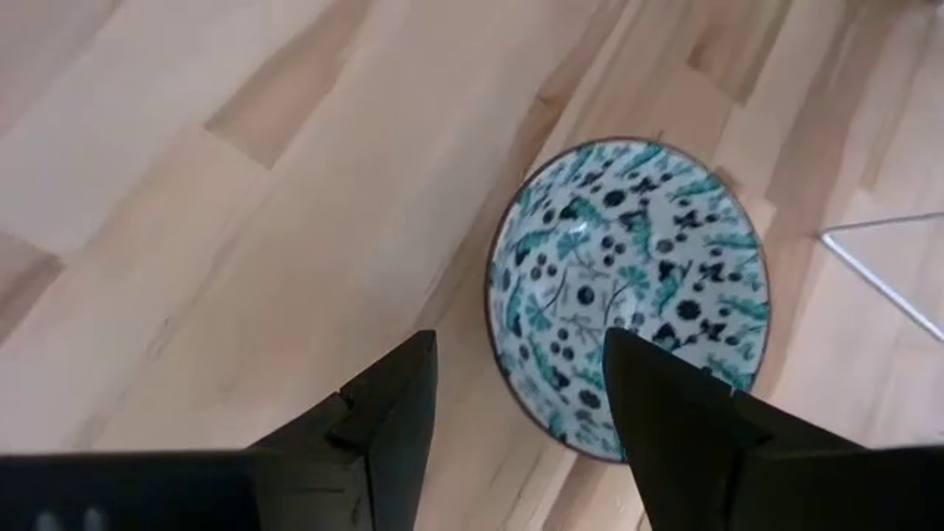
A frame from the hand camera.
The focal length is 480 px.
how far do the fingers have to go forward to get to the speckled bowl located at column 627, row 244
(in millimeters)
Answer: 119mm.
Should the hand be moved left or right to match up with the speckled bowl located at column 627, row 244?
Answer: Right.
